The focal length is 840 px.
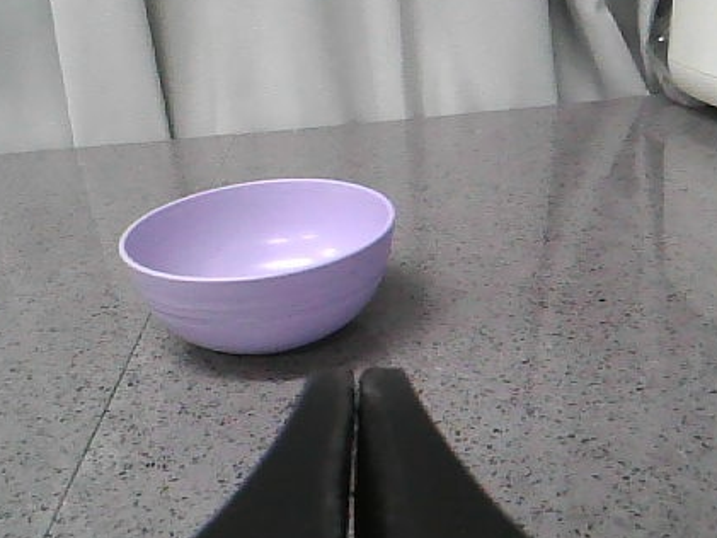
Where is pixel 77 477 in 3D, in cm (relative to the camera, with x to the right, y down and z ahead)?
(-10.9, 8.1, 33.6)

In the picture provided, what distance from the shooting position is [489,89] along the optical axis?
2.686ft

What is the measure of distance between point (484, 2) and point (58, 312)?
50.2 cm

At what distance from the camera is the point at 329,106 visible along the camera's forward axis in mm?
820

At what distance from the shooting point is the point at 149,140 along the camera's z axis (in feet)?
2.693

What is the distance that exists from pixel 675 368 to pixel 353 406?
0.299 meters

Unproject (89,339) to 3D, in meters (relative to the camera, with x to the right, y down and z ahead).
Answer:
(-0.139, 0.036, 0.442)

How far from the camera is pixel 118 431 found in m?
0.362

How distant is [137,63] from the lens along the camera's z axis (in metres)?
0.788

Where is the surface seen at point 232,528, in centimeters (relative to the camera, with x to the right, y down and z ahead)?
(-1.1, 2.4, 7.9)

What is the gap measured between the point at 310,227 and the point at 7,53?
480 mm

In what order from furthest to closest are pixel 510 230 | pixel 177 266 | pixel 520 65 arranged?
pixel 520 65 > pixel 510 230 > pixel 177 266

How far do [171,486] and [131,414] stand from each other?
2.31 inches

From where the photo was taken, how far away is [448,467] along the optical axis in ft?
0.300

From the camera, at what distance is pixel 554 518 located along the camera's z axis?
0.292 m

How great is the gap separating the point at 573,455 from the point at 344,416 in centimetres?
23.9

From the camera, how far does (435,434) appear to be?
9.8cm

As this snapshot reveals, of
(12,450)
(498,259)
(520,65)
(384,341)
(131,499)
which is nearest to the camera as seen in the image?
(131,499)

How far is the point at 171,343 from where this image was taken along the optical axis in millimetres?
430

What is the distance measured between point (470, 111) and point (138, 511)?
0.597 meters

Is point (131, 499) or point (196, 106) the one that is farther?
point (196, 106)

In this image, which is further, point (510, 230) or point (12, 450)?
point (510, 230)

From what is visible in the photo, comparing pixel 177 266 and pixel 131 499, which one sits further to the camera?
pixel 177 266
